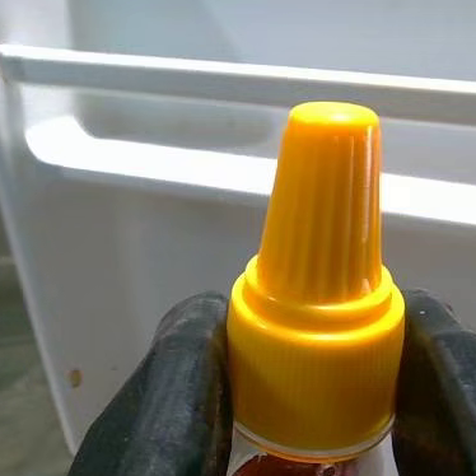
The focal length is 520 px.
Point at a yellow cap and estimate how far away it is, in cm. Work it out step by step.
Position in the image: (316, 302)
Opposite edges: (316, 102), (316, 458)
Span in pixels = 458 - 102 = 356 px
Actual span ~ 5.2 cm
Depth = focal length * actual span / span in pixels = 520 * 5.2 / 356 = 7.6 cm
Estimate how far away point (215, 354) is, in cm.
7.6
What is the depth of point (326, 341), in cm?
7.1
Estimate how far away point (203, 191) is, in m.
0.238
